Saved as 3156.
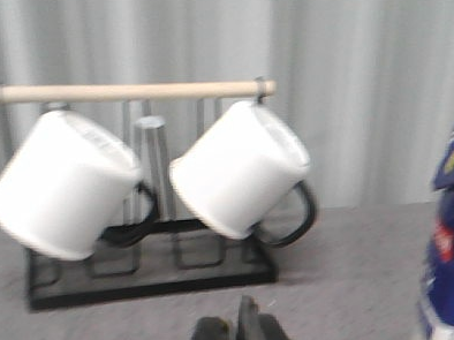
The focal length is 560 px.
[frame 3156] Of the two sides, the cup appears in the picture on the left.
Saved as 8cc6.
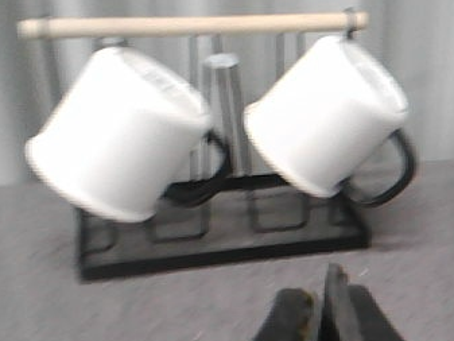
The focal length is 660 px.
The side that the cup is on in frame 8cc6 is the left.
